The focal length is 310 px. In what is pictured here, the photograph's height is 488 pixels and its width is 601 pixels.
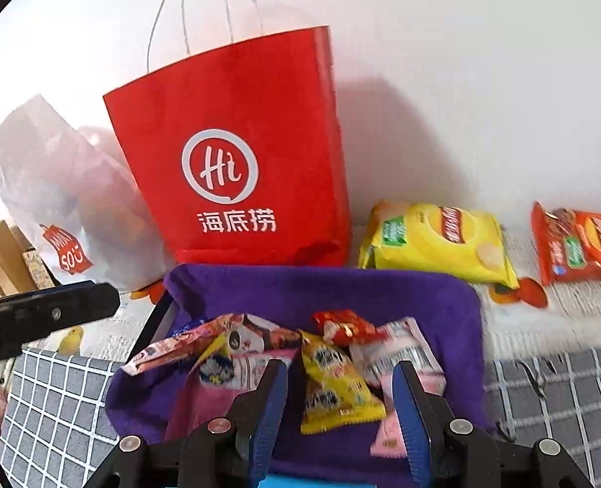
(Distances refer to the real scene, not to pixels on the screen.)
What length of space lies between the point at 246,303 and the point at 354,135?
249 millimetres

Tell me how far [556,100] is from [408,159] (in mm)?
238

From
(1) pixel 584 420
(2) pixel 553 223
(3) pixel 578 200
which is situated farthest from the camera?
(3) pixel 578 200

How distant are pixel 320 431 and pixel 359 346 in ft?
0.27

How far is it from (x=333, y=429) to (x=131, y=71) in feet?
1.70

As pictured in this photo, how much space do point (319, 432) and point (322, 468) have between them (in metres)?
0.05

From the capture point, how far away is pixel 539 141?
0.31 meters

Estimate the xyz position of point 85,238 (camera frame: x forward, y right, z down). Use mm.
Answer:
(324, -279, -19)

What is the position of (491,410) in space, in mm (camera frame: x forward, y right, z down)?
(195, 161, 139)

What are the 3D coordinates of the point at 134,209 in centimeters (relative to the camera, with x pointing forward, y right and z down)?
(37.0, -22.5, -5.4)

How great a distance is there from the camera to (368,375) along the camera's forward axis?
0.23m

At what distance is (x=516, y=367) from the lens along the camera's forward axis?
0.704 feet

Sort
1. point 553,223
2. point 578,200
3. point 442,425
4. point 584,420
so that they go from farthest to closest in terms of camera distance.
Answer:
1. point 578,200
2. point 553,223
3. point 584,420
4. point 442,425

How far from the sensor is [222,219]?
0.33 m

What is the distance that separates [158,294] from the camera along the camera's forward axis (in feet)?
1.30

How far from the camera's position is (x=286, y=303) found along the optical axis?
13.12 inches

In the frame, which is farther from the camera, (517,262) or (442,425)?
(517,262)

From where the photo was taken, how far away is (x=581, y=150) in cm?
29.1

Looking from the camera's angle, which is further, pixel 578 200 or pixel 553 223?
pixel 578 200

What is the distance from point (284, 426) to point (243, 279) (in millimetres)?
176

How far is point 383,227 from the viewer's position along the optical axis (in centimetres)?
34.2

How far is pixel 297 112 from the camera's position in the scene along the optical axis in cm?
23.6

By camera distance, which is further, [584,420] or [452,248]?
[452,248]
